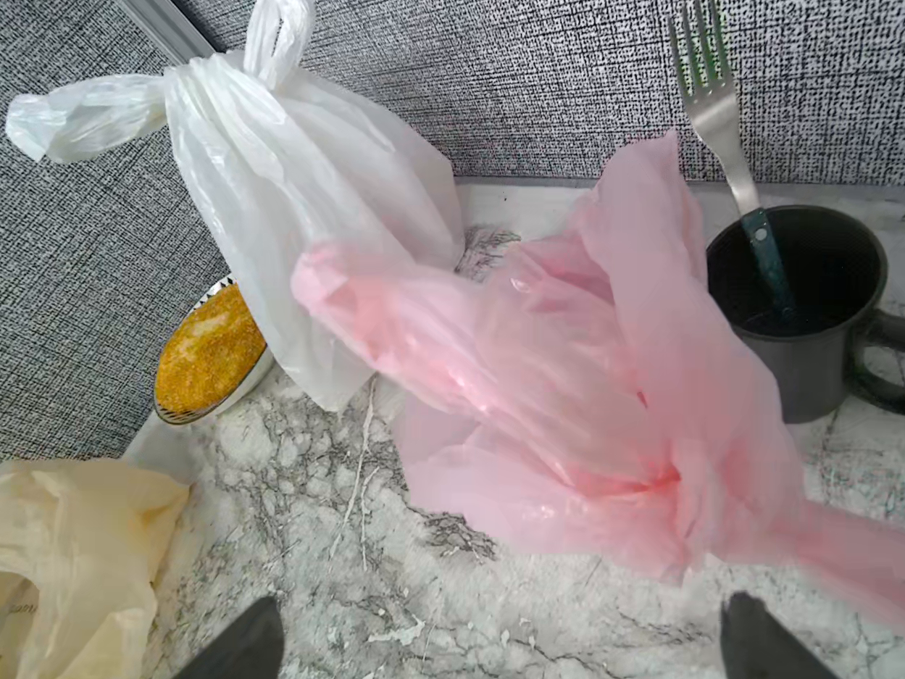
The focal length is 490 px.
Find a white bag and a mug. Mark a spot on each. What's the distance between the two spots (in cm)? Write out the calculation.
White bag: at (301, 165), depth ≈ 38.1 cm
Mug: at (808, 346), depth ≈ 23.2 cm
Difference in the image plane ≈ 33.2 cm
Depth difference = 38.1 - 23.2 = 14.9 cm
Straight-line distance = sqrt(difference in the image plane^2 + depth difference^2) = sqrt(33.2^2 + 14.9^2) = 36.4 cm
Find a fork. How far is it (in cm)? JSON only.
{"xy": [706, 83], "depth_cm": 24.8}
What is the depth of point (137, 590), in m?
0.425
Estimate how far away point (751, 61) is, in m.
0.358
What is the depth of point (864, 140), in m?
0.357
